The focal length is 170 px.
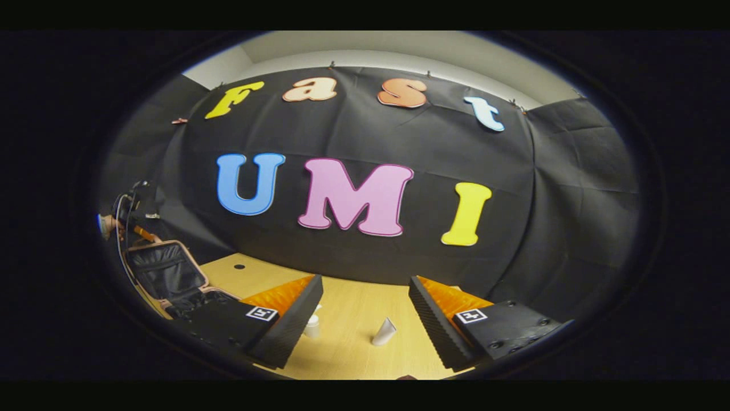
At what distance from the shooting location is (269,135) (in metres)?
0.54

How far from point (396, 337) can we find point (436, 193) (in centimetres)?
57.3

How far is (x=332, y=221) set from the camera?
2.049ft

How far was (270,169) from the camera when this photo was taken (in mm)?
574

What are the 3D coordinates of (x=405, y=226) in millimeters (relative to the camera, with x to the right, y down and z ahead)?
(146, 31, 618)

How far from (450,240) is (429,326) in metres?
0.62

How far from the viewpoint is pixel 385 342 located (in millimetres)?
343

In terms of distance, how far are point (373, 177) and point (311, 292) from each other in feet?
1.69

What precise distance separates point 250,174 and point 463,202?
0.88 meters

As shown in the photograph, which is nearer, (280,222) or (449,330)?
(449,330)

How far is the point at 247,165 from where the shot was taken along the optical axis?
0.57 m

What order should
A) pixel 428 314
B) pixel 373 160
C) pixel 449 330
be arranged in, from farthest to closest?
1. pixel 373 160
2. pixel 428 314
3. pixel 449 330

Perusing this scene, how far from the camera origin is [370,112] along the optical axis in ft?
1.70

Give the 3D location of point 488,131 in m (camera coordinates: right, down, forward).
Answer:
(0.549, -0.444, 0.496)

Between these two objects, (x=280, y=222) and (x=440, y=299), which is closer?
(x=440, y=299)

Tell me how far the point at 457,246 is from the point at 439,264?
0.376ft

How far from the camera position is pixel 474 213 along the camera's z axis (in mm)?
591

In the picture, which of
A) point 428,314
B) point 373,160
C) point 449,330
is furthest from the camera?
point 373,160

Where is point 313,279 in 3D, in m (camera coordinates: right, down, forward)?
(-0.044, 0.058, 0.134)

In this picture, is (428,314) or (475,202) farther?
(475,202)

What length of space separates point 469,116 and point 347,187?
64.7 centimetres

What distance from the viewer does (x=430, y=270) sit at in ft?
2.18

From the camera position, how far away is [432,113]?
1.664 feet
